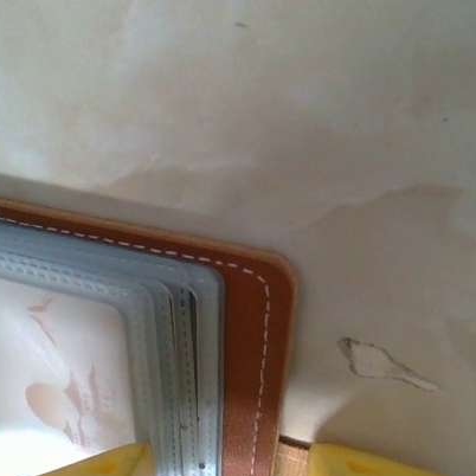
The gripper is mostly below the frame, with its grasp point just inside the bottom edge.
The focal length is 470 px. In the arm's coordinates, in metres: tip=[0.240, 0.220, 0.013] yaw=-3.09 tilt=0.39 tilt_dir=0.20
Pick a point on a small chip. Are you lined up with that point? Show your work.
Small chip: pixel (385, 360)
Where the gripper would land: (235, 465)
Offset right in the image ≈ 0.024 m
Offset up in the image ≈ 0.030 m
Image right, in the arm's axes = (cos(yaw), sin(yaw)) = (cos(-3.09), sin(-3.09)) = (-0.999, -0.052)
Image up, in the arm's axes = (-sin(yaw), cos(yaw)) = (0.052, -0.999)
Move = offset right · image right + offset up · image up = 0.024 · (-0.999, -0.052) + 0.030 · (0.052, -0.999) = (-0.022, -0.031) m
Target = tip + move = (0.240, 0.220) + (-0.022, -0.031) = (0.218, 0.189) m
Distance to move = √((-0.022)² + (-0.031)²) = 0.038 m
Lined up (within 0.02 m)? 0.038 ≥ 0.02, so no
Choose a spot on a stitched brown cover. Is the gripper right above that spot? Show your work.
Stitched brown cover: pixel (250, 355)
Where the gripper would land: (235, 465)
Offset right in the image ≈ 0.002 m
Offset up in the image ≈ 0.028 m
Image right, in the arm's axes = (cos(yaw), sin(yaw)) = (cos(-3.09), sin(-3.09)) = (-0.999, -0.052)
Image up, in the arm's axes = (-sin(yaw), cos(yaw)) = (0.052, -0.999)
Move = offset right · image right + offset up · image up = 0.002 · (-0.999, -0.052) + 0.028 · (0.052, -0.999) = (-0.001, -0.028) m
Target = tip + move = (0.240, 0.220) + (-0.001, -0.028) = (0.239, 0.192) m
Distance to move = √((-0.001)² + (-0.028)²) = 0.028 m
Lined up (within 0.02 m)? 0.028 ≥ 0.02, so no
